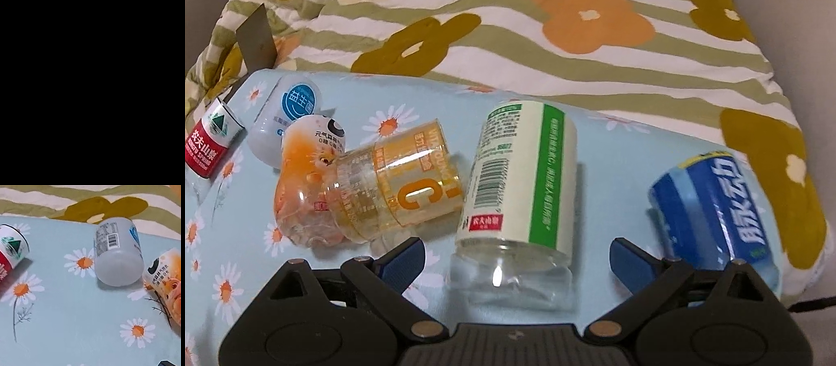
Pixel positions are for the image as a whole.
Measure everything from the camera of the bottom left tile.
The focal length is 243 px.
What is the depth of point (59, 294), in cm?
31.3
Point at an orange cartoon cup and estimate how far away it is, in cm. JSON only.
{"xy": [180, 293], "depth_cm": 23.7}
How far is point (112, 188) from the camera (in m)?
0.77
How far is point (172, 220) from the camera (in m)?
0.62
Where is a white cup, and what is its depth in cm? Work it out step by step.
Position in the image: (117, 252)
Edges: (94, 252), (141, 252)
Apparent span = 141 − 94 = 47 px
True span ≈ 5.7 cm
Distance from the camera = focal length × true span / apparent span = 243 × 5.7 / 47 = 29.5 cm
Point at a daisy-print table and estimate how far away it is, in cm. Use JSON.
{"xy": [70, 331], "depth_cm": 28.3}
